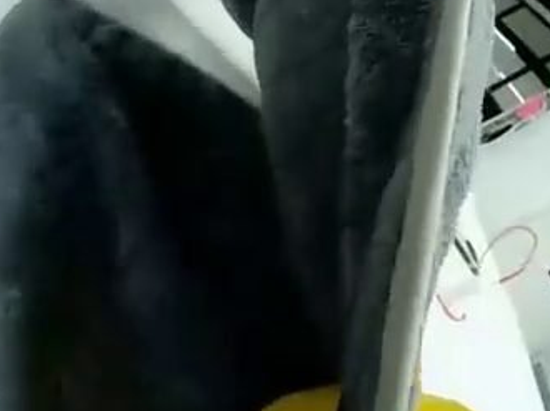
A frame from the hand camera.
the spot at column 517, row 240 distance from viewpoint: 6.9 feet
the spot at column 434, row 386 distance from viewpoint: 0.9 feet
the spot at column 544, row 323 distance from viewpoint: 5.9 feet
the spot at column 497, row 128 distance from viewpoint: 7.6 feet
